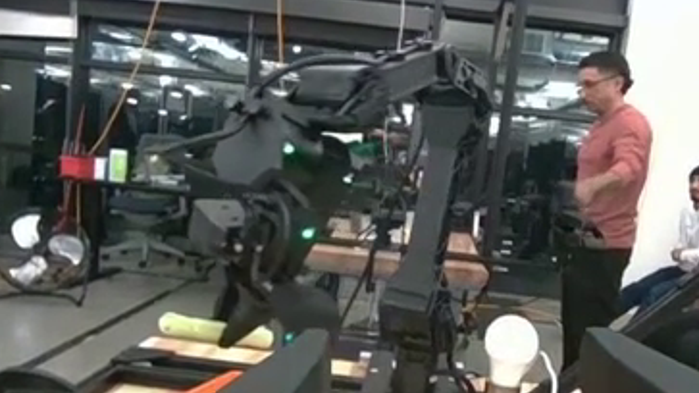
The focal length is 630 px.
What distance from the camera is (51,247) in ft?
12.88

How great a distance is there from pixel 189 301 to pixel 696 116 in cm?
343.6

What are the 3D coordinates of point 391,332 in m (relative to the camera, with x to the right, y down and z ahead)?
(0.052, 0.165, 0.744)

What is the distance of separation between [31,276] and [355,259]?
273.9 centimetres

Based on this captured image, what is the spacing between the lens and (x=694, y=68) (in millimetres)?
3711

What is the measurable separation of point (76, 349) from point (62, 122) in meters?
1.88

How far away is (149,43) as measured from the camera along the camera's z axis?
4484 mm

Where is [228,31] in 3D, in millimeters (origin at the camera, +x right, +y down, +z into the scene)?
(-812, -1110, 4455)

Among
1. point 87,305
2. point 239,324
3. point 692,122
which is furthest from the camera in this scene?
point 87,305

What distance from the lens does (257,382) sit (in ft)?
0.27

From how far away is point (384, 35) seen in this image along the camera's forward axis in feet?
14.45

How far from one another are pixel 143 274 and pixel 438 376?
4.43m

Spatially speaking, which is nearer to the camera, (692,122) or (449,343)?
(449,343)

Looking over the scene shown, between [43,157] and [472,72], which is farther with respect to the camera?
[43,157]

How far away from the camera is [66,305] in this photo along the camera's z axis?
4073 millimetres

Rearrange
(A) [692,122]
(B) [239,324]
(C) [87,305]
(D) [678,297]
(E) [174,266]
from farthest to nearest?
(E) [174,266], (C) [87,305], (A) [692,122], (D) [678,297], (B) [239,324]

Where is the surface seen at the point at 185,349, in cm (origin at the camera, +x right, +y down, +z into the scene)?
(-22.9, 21.7, 88.6)

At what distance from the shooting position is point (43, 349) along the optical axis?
326.9cm

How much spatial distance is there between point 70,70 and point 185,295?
1728 millimetres

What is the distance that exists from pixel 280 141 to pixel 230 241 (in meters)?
0.09

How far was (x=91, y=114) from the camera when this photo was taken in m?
4.52

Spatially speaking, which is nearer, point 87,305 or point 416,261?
point 416,261

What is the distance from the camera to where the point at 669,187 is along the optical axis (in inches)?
150.44
